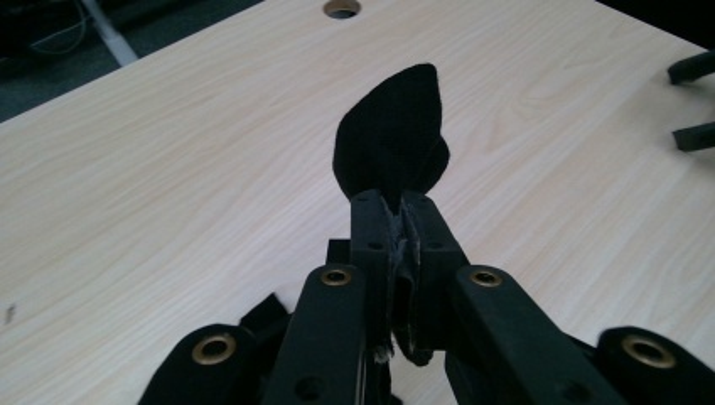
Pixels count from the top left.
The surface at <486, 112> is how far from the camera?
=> 37.3 cm
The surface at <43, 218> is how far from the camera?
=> 31.4 cm
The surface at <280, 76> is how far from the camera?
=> 40.6 cm
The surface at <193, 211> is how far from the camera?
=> 31.6 cm
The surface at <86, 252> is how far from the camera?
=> 29.7 cm
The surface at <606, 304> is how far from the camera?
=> 27.0 cm
